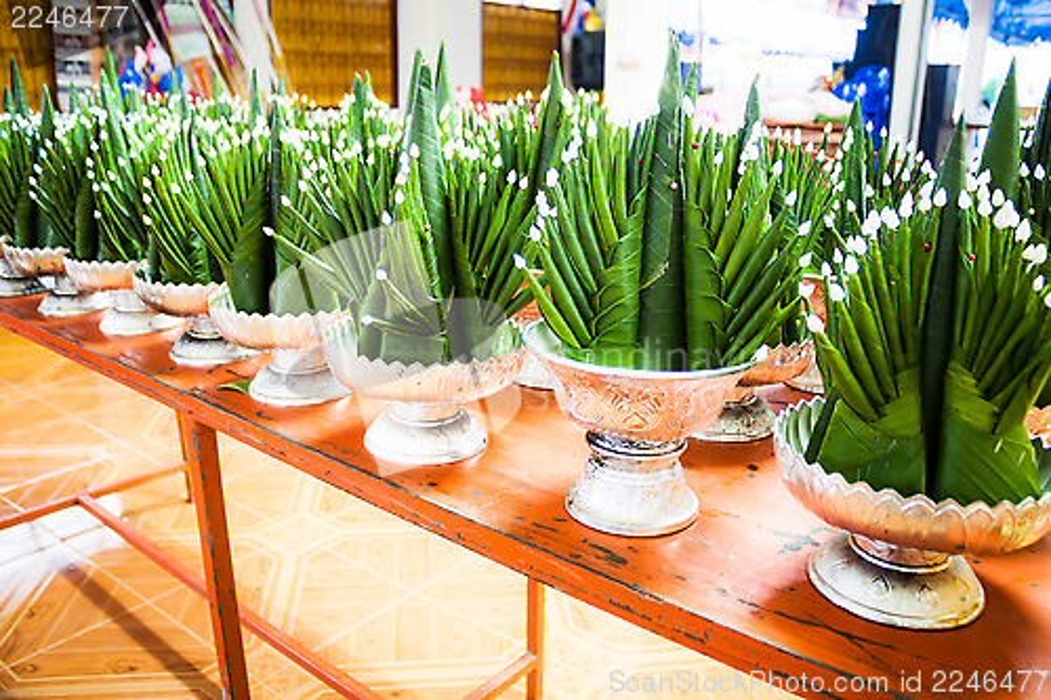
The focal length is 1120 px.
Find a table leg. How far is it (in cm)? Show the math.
Position in the image: (534, 637)
Edge pixels: (534, 579), (537, 698)
Size in pixels = √((537 - 534)² + (698 - 579)²) = 119 px
Actual size ≈ 14.4 cm
Depth = focal length · actual size / size in pixels = 1120 · 14.4 / 119 = 135.5 cm
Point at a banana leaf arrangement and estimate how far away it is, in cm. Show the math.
Position in the image: (663, 240)
Edge pixels: (671, 43), (684, 366)
Size in pixels = √((684 - 671)² + (366 - 43)²) = 323 px
Actual size ≈ 23.0 cm
Depth = focal length · actual size / size in pixels = 1120 · 23.0 / 323 = 79.8 cm
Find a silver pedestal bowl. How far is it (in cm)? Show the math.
Position in the image: (633, 436)
Edge pixels: (545, 324), (665, 532)
Size in pixels = √((665 - 545)² + (532 - 324)²) = 240 px
Actual size ≈ 17.2 cm
Depth = focal length · actual size / size in pixels = 1120 · 17.2 / 240 = 80.3 cm
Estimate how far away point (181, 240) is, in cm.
109.3
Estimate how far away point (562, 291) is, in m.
0.795
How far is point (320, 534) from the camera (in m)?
1.806
